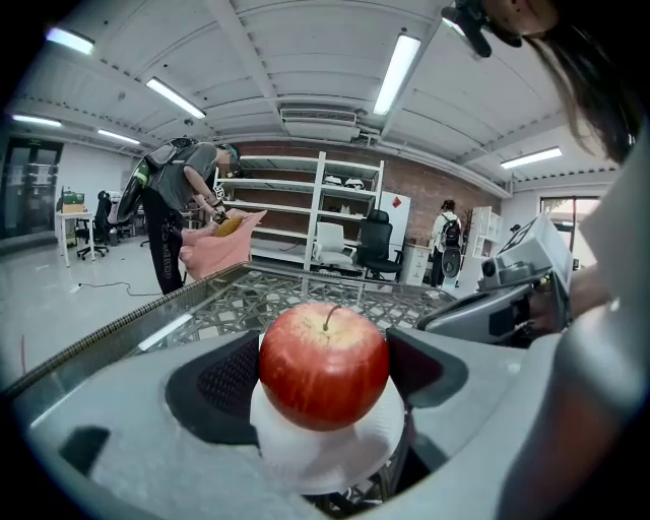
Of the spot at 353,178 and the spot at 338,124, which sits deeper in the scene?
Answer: It would be the spot at 353,178.
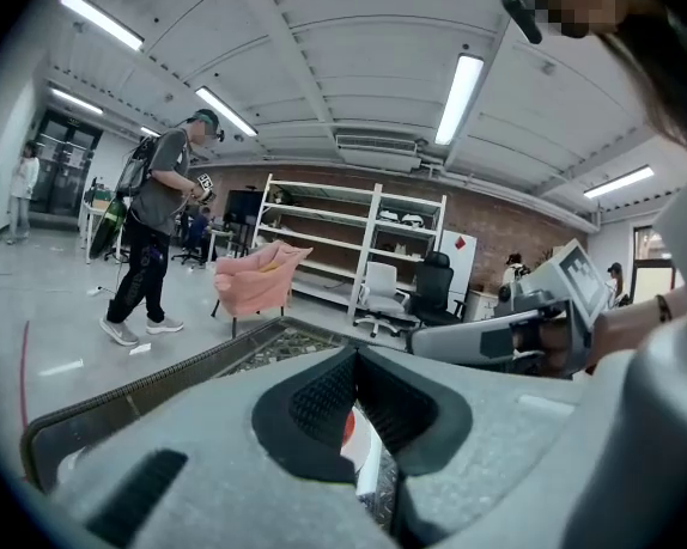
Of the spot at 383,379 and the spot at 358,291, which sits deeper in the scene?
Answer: It would be the spot at 358,291.
